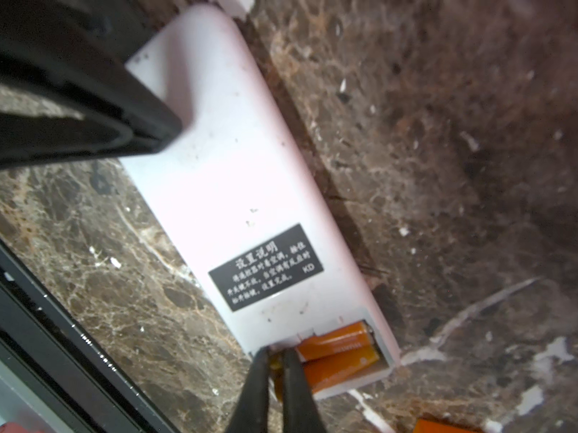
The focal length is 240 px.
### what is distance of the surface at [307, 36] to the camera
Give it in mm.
80

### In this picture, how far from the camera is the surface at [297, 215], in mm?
76

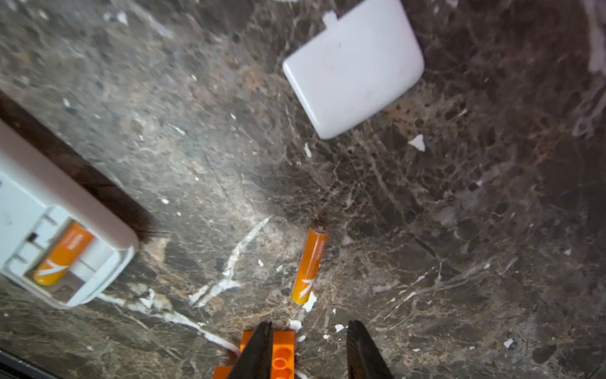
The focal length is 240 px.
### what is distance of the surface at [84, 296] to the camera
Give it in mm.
119

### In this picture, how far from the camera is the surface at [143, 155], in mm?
113

